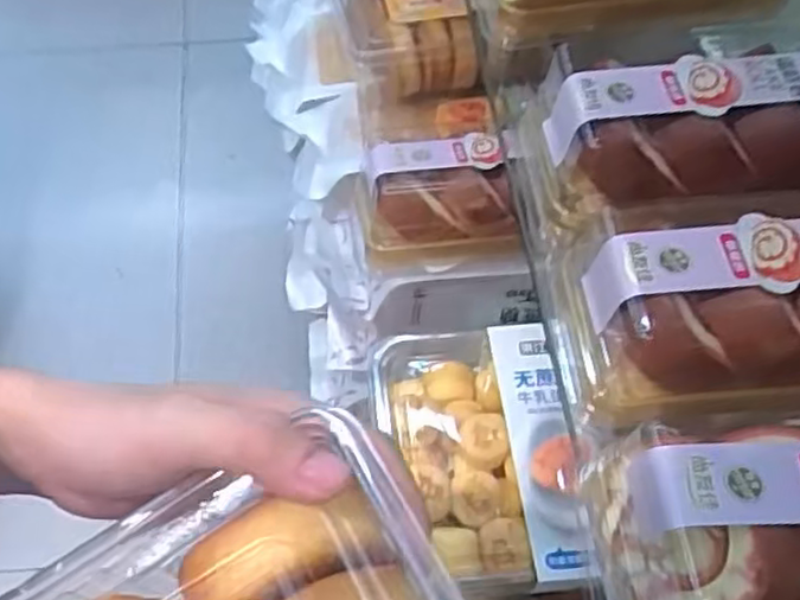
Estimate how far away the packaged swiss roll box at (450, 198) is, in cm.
64.0
